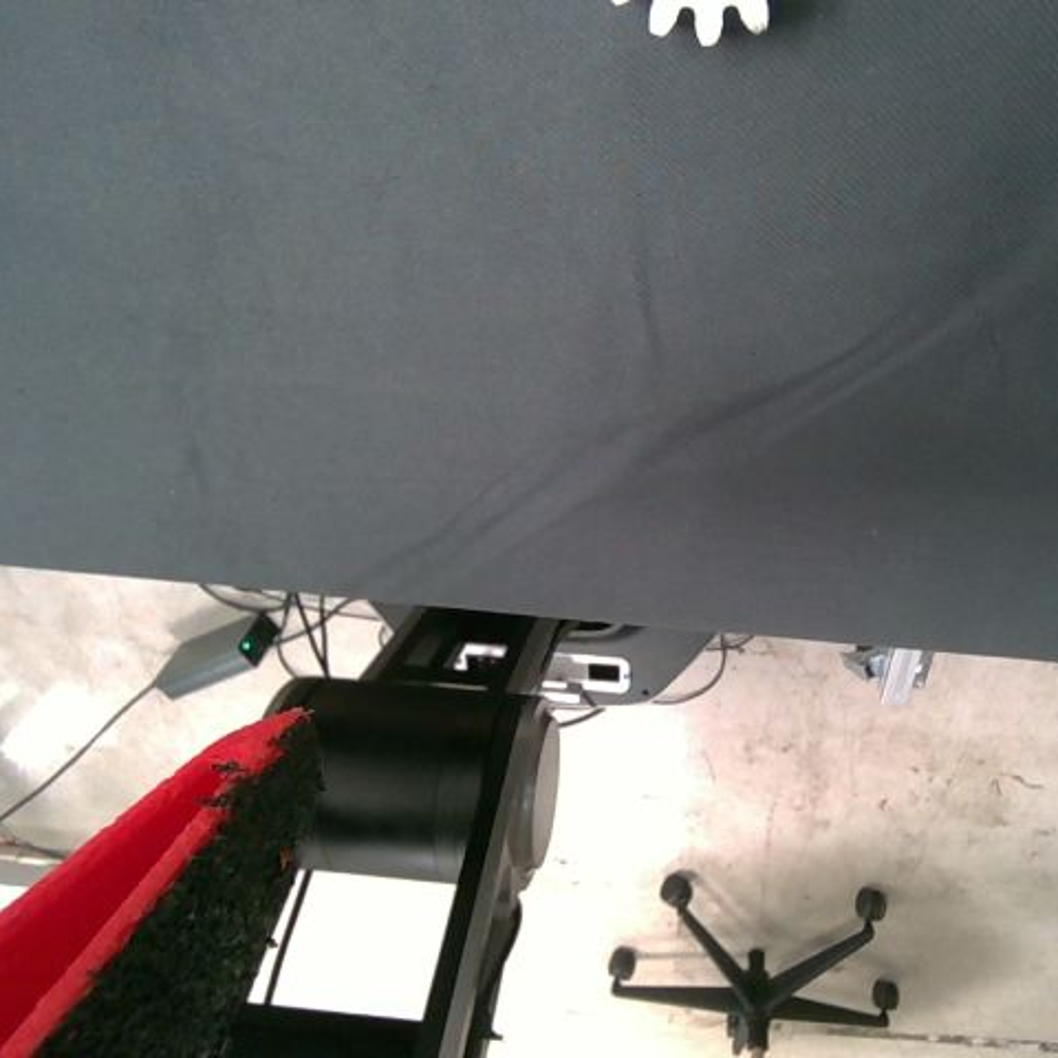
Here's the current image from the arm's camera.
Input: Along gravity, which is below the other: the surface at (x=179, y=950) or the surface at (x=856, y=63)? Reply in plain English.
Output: It's the surface at (x=856, y=63).
